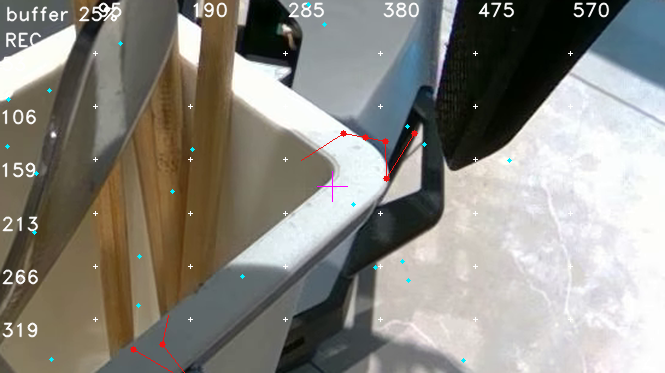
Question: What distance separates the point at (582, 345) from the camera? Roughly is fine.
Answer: 0.87 metres, roughly.

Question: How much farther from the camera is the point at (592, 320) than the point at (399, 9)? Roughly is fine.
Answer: 0.12 metres farther.

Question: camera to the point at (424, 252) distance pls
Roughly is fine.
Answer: 0.91 metres.

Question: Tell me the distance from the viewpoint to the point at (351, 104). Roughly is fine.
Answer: Approximately 0.67 metres.

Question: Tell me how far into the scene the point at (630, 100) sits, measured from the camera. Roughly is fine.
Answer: I'd estimate 1.15 metres.

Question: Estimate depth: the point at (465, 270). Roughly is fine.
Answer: 0.91 metres, roughly.

